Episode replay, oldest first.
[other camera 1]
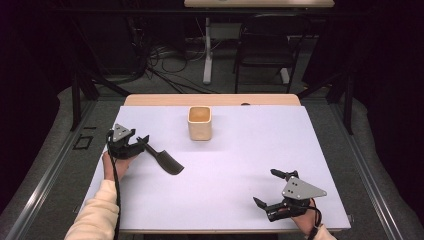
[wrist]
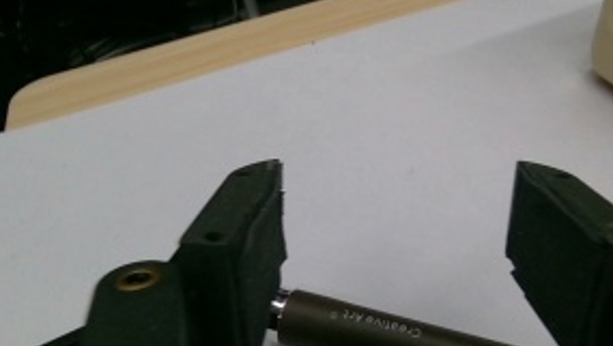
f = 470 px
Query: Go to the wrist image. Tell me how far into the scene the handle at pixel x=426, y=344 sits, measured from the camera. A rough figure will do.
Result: About 14 centimetres
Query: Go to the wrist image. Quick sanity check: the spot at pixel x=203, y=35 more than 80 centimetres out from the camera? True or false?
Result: False
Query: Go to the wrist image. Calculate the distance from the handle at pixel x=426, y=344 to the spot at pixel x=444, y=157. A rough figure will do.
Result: About 10 centimetres
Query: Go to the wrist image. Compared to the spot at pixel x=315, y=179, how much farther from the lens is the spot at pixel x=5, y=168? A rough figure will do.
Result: About 4 centimetres
